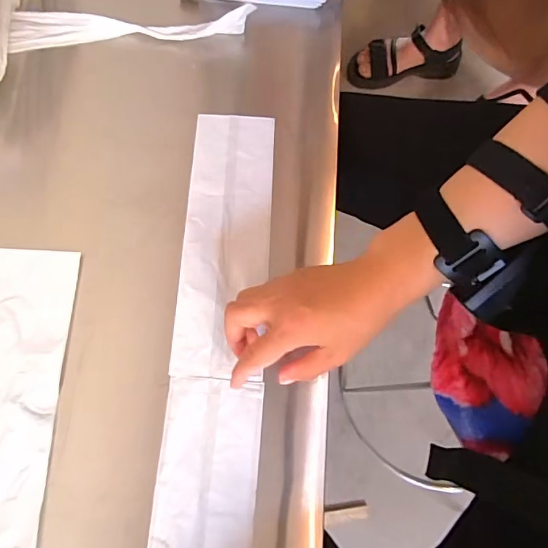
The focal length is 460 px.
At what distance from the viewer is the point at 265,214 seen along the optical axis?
0.423 m

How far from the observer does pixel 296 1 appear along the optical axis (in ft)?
1.561

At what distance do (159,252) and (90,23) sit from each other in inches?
10.50

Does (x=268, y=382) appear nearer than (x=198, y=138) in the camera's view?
Yes

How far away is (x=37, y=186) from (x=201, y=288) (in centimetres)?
18.5

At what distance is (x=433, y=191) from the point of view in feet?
1.635

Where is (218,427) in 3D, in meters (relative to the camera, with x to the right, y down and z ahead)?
(-0.046, 0.121, 0.378)

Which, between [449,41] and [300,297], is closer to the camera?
[300,297]

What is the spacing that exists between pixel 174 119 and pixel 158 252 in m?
0.142

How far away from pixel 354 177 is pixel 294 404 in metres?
0.259

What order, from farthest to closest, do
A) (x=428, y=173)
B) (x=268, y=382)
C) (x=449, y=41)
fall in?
(x=449, y=41) → (x=428, y=173) → (x=268, y=382)

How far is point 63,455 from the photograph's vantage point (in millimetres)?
366

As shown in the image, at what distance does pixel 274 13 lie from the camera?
0.480 meters

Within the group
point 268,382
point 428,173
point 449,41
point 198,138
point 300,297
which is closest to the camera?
point 300,297

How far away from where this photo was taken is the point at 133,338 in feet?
1.278

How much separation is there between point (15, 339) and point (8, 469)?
9.9 centimetres

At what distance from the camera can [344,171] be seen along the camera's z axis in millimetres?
513

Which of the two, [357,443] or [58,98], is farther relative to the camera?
[357,443]

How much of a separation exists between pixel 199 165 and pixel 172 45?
0.153 meters

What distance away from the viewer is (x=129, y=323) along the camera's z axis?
0.391m

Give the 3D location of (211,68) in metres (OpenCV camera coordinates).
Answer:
(-0.068, -0.222, 0.470)

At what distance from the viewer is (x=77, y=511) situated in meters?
0.359

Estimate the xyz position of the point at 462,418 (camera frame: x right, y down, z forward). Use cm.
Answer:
(16.3, 12.4, 42.8)
